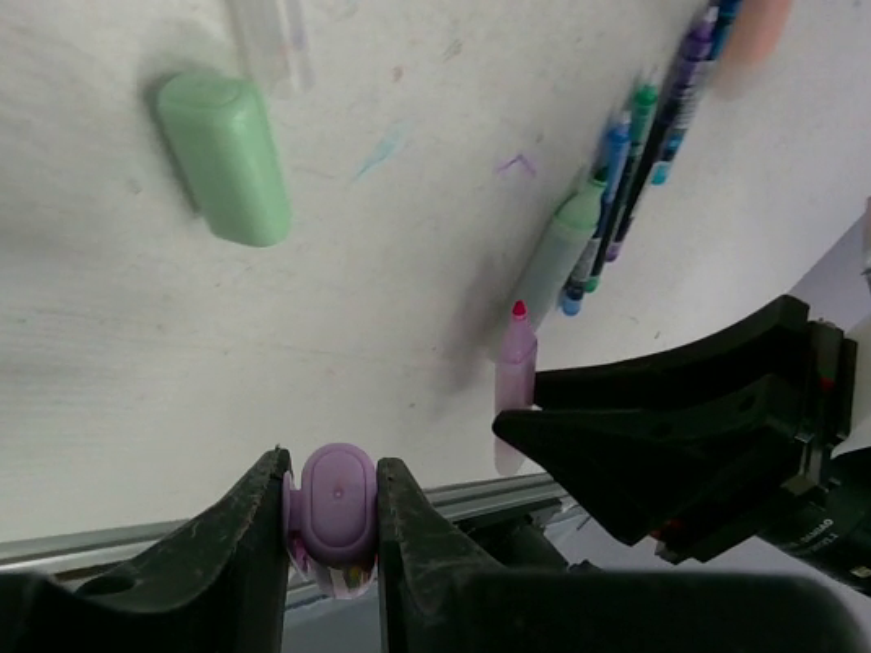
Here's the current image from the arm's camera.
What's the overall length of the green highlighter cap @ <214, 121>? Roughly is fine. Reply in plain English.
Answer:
Roughly 41 millimetres at its longest.
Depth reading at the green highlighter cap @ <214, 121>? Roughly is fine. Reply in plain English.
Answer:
Roughly 134 millimetres from the viewpoint.
